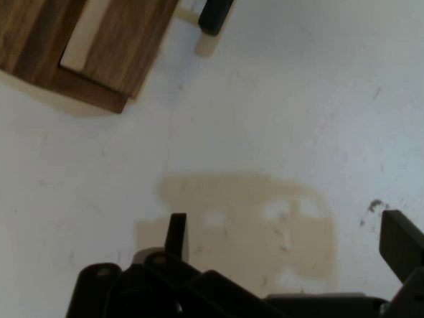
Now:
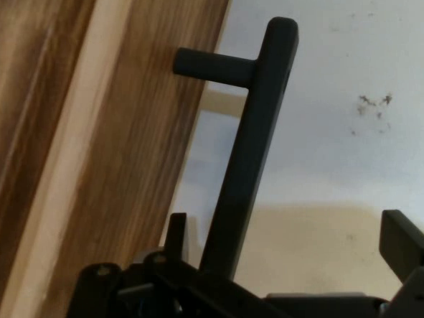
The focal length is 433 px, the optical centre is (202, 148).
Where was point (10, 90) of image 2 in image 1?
out of view
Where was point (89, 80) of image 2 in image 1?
out of view
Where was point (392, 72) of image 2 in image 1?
out of view
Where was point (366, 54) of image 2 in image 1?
out of view
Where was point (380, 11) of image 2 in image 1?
out of view
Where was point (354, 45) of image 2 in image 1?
out of view
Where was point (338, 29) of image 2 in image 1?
out of view
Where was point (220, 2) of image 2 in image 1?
out of view
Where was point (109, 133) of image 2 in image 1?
out of view
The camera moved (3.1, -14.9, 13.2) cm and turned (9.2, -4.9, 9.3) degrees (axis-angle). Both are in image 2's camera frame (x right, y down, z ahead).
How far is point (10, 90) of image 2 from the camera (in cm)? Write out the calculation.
Same point in image 1: out of view, so can't triangulate
Depth ≈ 15.3 cm
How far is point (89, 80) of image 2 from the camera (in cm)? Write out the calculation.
Same point in image 1: out of view, so can't triangulate
Depth ≈ 16.2 cm
